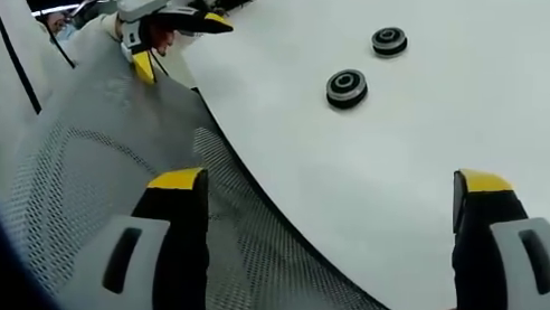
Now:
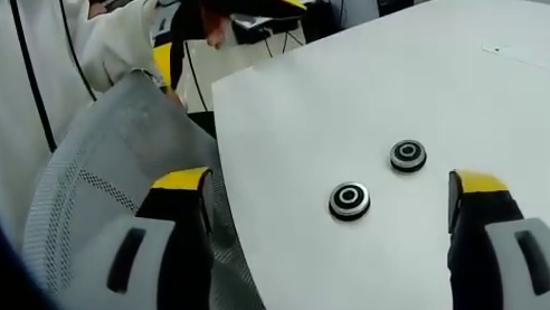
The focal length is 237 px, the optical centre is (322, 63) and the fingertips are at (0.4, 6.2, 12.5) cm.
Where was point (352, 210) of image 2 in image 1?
[350, 94]
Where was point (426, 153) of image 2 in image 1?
[406, 36]
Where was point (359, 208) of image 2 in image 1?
[356, 91]
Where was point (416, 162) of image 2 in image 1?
[397, 43]
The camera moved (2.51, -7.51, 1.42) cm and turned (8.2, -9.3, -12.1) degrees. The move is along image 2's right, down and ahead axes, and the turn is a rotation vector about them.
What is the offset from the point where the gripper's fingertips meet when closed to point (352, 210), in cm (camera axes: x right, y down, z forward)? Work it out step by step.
In image 1: (350, 94)
Lens distortion: too large to triangulate
Depth by eye: about 19.9 cm
Right of the camera: about 2.9 cm
Down from the camera: about 14.5 cm
From the fingertips = (right, down, depth) - fingertips = (2.9, 14.5, 19.9) - (0.4, 6.2, 12.5) = (2.5, 8.3, 7.4) cm
Between the fingers? no
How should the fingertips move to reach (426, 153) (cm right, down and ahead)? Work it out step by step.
In image 1: (406, 36)
Lens distortion: too large to triangulate
Depth by eye: about 24.5 cm
Right of the camera: about 12.2 cm
Down from the camera: about 10.6 cm
From the fingertips = (right, down, depth) - fingertips = (12.2, 10.6, 24.5) - (0.4, 6.2, 12.5) = (11.8, 4.4, 12.0) cm
Between the fingers? no
